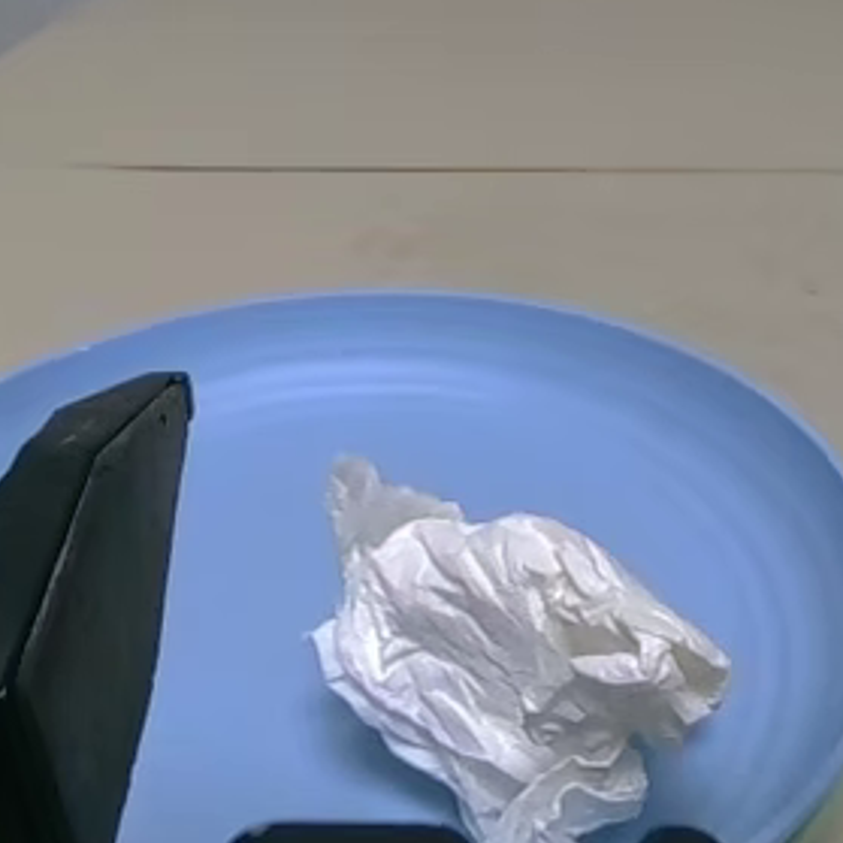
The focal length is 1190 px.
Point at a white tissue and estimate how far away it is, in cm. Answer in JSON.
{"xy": [497, 645], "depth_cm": 15.6}
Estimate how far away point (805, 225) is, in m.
0.415
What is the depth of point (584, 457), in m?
0.259
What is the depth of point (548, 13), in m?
0.732
